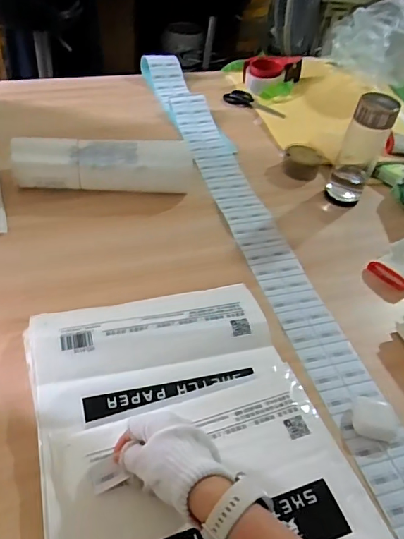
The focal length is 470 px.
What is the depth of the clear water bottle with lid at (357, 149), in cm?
80.7
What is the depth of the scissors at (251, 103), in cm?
107.5
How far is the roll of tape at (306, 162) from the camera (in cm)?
93.2
